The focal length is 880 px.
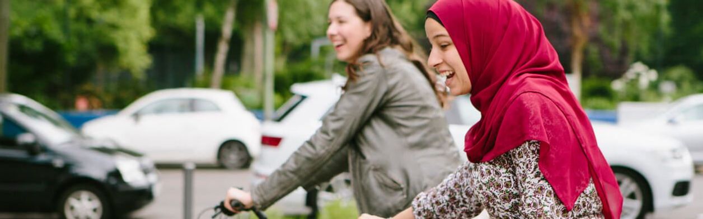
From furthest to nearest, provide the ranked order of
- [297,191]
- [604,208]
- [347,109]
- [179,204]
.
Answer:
[179,204]
[297,191]
[347,109]
[604,208]

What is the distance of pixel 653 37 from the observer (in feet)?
100

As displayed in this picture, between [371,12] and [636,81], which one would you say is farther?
[636,81]

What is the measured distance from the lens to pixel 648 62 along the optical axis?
32.0 meters

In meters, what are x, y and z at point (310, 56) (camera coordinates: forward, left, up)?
(29.94, 1.39, 1.81)

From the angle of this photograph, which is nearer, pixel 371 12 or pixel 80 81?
pixel 371 12

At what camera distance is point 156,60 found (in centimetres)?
4900

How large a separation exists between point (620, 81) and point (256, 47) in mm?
13132

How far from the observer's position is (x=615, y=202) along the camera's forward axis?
1941 millimetres

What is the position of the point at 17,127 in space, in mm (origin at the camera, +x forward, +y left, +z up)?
(9102, 3470, -189)

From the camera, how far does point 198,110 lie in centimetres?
1572

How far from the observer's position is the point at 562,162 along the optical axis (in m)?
1.82

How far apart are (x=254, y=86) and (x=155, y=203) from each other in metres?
17.3

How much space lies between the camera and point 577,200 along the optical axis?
1869 mm

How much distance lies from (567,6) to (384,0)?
27.1 m

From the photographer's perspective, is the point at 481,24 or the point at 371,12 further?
the point at 371,12

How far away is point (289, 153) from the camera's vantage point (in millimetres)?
8234

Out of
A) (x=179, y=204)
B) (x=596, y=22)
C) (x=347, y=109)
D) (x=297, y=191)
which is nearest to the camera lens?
(x=347, y=109)

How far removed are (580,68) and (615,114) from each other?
1224 centimetres

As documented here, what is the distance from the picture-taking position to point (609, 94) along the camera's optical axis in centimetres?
2905

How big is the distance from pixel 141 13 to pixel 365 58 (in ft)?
83.0

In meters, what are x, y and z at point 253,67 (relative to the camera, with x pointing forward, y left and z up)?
(34.28, 3.85, 1.63)

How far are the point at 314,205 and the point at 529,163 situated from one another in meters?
6.46
